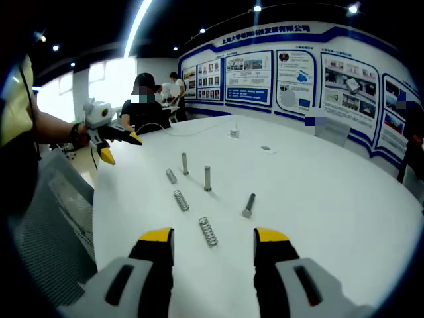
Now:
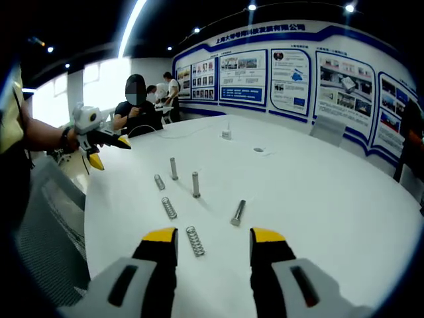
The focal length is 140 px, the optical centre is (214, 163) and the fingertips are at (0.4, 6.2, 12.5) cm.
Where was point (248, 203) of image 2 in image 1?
[257, 197]
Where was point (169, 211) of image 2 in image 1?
[182, 204]
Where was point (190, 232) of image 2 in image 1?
[203, 223]
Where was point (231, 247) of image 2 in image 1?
[243, 238]
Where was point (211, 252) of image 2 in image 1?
[223, 243]
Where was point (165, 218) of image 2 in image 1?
[177, 211]
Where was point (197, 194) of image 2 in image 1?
[209, 188]
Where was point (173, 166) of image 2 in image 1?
[185, 161]
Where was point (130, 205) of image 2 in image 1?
[141, 199]
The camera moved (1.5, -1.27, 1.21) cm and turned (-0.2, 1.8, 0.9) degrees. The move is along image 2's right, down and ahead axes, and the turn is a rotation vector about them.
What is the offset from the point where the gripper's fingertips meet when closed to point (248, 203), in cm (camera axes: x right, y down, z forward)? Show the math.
In image 1: (257, 197)
Lens distortion: small
With the camera's turn undone = (257, 197) rotated by (0.2, -1.8, -0.9) degrees = (253, 196)
Shift in y = 196 - 203 = -7 px, too small to triangulate
Depth ~ 27.6 cm
Right of the camera ~ 7.0 cm
Down from the camera ~ 8.4 cm
Offset = (right, down, depth) - fingertips = (7.0, 8.4, 27.6) - (0.4, 6.2, 12.5) = (6.6, 2.2, 15.1) cm
Would closing now pinch that exact spot? no
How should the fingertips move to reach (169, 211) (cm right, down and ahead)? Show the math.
In image 1: (182, 204)
Lens distortion: small
With the camera's turn undone = (182, 204) rotated by (0.2, -1.8, -0.9) degrees = (178, 204)
Shift in x = 178 - 169 = 9 px, too small to triangulate
Depth ~ 24.7 cm
Right of the camera ~ -8.5 cm
Down from the camera ~ 9.2 cm
Offset = (right, down, depth) - fingertips = (-8.5, 9.2, 24.7) - (0.4, 6.2, 12.5) = (-8.9, 3.0, 12.2) cm
Would closing now pinch that exact spot? no
